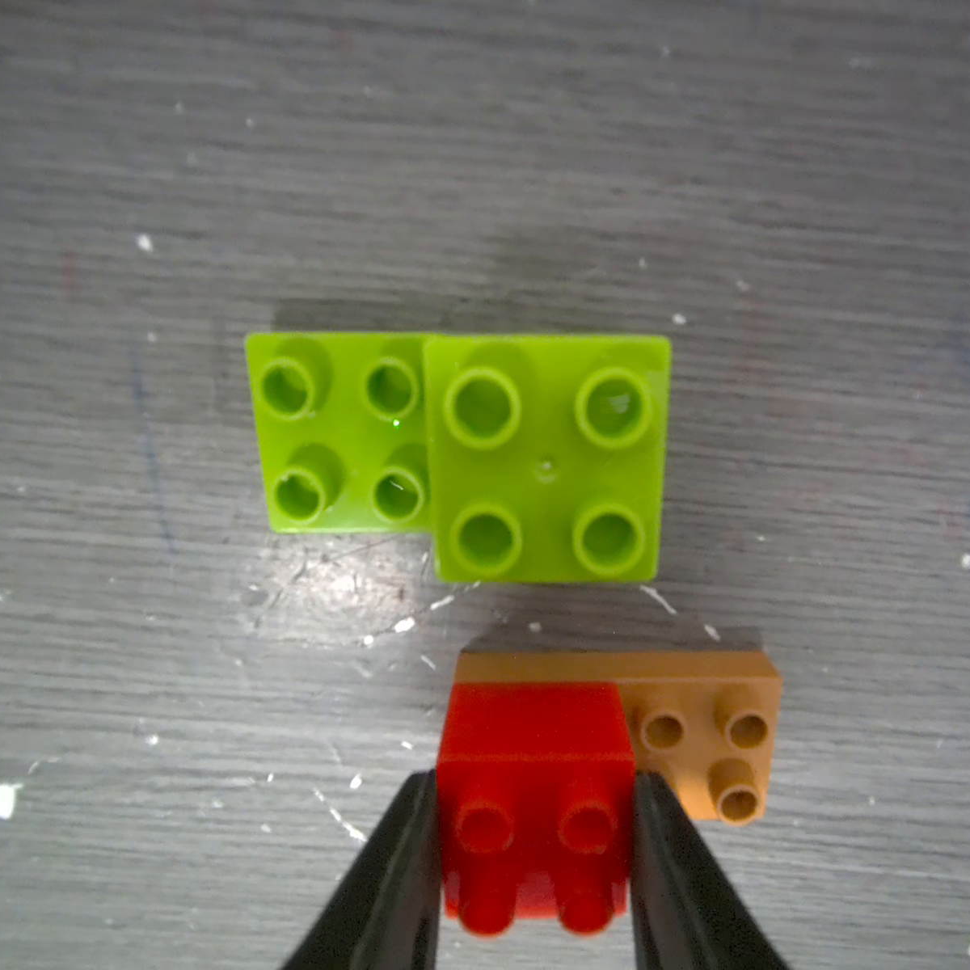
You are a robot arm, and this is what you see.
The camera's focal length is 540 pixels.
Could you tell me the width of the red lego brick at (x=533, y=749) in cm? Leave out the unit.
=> 2.9
